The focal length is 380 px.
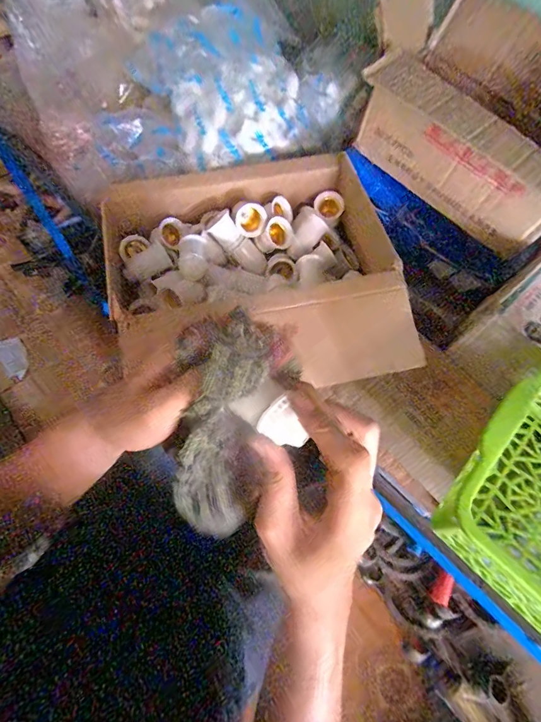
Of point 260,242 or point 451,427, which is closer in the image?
point 451,427

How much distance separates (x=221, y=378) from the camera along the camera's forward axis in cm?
21.1

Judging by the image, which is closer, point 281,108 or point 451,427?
point 451,427

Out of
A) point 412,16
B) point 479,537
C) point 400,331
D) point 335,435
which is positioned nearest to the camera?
point 335,435

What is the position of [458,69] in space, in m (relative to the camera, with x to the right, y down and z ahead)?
(0.198, -0.308, 0.397)

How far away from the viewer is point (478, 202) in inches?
18.09

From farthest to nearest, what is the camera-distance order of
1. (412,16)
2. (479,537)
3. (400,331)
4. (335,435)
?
(412,16)
(400,331)
(479,537)
(335,435)

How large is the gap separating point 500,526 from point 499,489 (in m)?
0.035

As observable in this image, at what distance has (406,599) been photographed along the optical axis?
84.7 centimetres

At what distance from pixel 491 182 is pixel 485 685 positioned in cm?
96.3

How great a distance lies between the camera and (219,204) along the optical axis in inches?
20.46

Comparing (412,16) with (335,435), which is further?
(412,16)

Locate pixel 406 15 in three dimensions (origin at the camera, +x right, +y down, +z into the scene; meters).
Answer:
(0.172, -0.436, 0.476)

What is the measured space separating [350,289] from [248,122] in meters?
0.282

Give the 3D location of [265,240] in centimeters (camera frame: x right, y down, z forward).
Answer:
(-0.7, -16.2, 50.4)

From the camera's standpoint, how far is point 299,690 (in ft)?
0.902

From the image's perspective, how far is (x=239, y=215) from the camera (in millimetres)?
502

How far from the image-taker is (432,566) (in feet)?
2.755

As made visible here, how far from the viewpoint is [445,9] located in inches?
18.75

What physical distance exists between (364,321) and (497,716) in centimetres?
91.9

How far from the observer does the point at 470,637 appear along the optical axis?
0.865 metres

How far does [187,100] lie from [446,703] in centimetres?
123.9

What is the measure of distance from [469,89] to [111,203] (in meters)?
0.430
